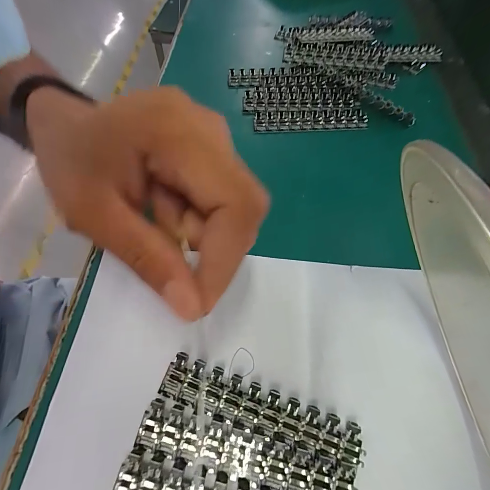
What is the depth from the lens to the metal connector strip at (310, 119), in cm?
27.8
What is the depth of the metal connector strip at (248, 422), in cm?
15.4
